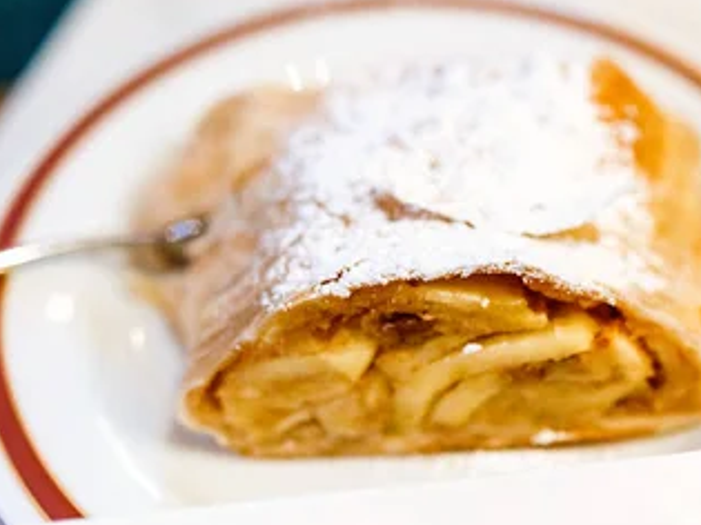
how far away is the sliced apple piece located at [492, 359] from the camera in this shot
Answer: 367 millimeters
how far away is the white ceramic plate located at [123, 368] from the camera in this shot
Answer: 385 millimeters
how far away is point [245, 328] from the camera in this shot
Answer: 364 millimeters
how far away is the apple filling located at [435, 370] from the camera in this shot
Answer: 369 millimeters
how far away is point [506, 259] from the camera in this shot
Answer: 358 millimeters
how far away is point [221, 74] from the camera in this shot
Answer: 438 millimeters
